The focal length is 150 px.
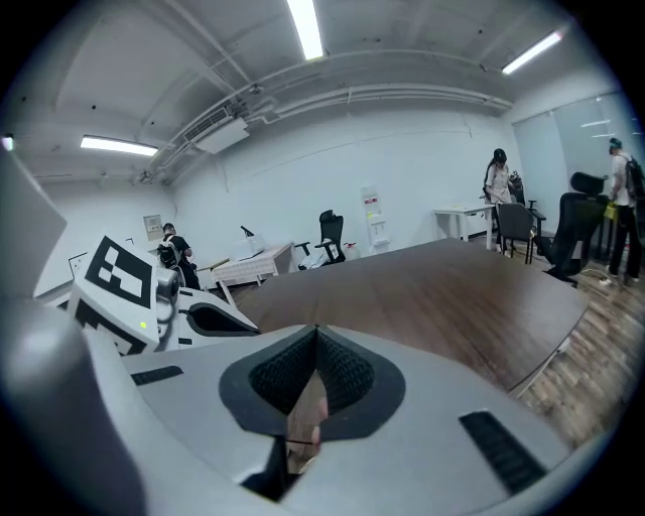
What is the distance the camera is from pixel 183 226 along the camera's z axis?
2962 mm

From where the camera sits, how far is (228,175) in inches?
100.03

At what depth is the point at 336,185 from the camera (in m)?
2.38

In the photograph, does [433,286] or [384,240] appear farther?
[384,240]

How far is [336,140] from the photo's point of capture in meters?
2.18

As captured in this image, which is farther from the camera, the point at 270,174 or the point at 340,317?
the point at 270,174

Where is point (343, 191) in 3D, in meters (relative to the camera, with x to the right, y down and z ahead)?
(0.401, -1.006, 2.385)

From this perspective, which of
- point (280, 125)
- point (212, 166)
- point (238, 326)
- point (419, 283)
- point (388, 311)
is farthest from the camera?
point (212, 166)

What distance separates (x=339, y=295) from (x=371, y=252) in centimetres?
198.4

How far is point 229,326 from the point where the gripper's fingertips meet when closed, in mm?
129

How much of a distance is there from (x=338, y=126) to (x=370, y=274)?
8.744 ft

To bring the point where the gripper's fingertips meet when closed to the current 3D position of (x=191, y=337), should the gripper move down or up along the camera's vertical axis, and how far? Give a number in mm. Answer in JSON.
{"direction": "down", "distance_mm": 24}

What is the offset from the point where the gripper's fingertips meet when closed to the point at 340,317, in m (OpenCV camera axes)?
(0.071, 0.140, 0.324)

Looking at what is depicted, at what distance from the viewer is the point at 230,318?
0.17 metres

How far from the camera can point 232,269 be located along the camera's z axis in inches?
73.56

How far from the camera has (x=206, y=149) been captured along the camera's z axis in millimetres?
2025

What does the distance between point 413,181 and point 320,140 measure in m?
1.70

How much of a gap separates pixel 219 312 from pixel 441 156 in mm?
3424

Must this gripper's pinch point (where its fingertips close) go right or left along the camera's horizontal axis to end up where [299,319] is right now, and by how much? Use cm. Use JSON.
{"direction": "left", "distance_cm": 5.5}

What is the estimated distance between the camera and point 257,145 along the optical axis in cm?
233.6

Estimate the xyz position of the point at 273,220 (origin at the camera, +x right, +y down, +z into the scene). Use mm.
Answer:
(-811, -595, 2650)

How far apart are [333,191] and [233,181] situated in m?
1.92

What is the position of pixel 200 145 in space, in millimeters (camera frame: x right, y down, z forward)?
(-1981, -1800, 1836)

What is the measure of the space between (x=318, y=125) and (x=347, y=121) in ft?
1.58

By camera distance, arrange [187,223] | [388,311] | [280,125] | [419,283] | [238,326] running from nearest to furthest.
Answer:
1. [238,326]
2. [388,311]
3. [419,283]
4. [280,125]
5. [187,223]

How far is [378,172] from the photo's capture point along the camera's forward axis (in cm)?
223.6

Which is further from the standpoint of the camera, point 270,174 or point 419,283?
point 270,174
